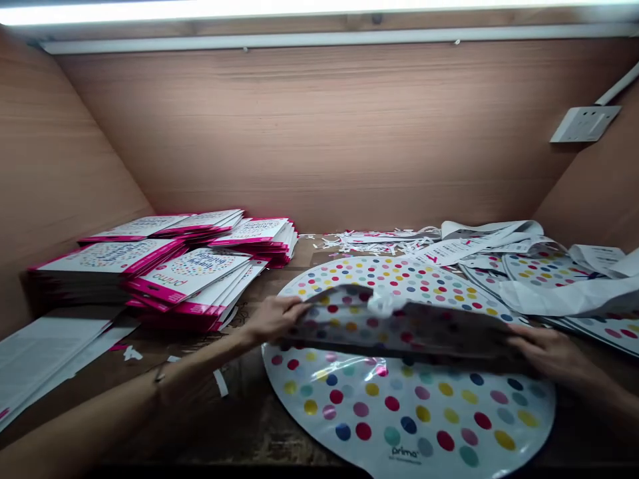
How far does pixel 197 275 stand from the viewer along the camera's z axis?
1.309 feet

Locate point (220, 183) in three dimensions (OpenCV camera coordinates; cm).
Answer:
(-28.6, -21.8, 61.6)

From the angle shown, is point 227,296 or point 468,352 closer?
point 468,352

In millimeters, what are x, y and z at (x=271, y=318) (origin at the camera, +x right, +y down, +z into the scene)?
(-61, 134, 270)

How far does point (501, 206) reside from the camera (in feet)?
2.349

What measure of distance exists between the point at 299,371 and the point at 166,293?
0.262 metres

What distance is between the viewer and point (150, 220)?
22.43 inches

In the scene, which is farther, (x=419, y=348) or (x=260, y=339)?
(x=419, y=348)

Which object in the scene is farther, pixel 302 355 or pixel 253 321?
pixel 302 355

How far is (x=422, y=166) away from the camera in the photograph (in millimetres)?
595

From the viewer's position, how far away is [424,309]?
0.991ft

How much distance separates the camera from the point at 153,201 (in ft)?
2.095

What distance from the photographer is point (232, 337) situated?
0.831 ft

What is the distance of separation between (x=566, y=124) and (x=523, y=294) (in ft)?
1.720

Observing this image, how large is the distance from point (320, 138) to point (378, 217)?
34.9cm

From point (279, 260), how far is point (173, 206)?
1.359 feet

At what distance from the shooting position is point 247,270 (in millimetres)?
453

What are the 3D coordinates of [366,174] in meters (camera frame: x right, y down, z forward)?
(0.139, -0.254, 0.607)

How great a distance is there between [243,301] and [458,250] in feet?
1.855

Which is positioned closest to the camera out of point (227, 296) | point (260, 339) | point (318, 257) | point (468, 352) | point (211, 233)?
point (260, 339)

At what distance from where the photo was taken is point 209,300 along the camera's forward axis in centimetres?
36.8

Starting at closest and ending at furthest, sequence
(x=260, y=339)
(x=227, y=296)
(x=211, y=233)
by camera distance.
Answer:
(x=260, y=339) → (x=227, y=296) → (x=211, y=233)

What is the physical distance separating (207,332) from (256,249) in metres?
0.229
